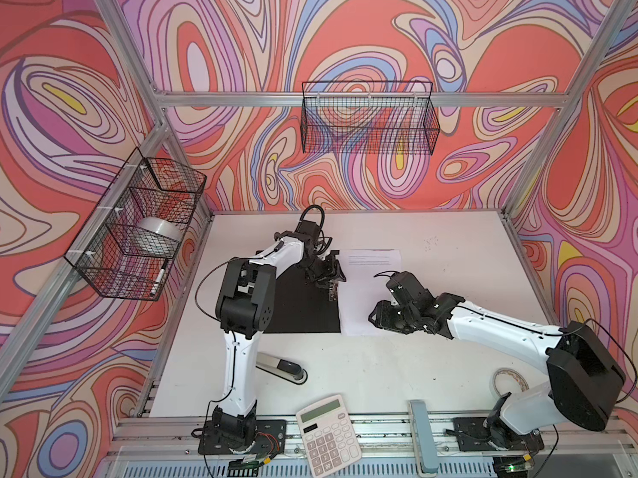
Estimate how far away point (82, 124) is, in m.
0.678
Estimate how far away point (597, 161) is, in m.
0.835
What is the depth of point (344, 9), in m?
0.784
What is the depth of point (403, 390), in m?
0.822
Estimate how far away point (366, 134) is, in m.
1.047
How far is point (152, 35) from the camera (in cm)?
80.3
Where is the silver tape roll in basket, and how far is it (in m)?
(160, 226), 0.758 m
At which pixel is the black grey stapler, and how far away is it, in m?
(290, 371), 0.797 m
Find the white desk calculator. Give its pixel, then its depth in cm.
(326, 431), 73.7 cm
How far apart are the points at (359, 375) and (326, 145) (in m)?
0.726
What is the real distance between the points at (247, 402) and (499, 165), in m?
1.086
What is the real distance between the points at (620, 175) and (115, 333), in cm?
129.4
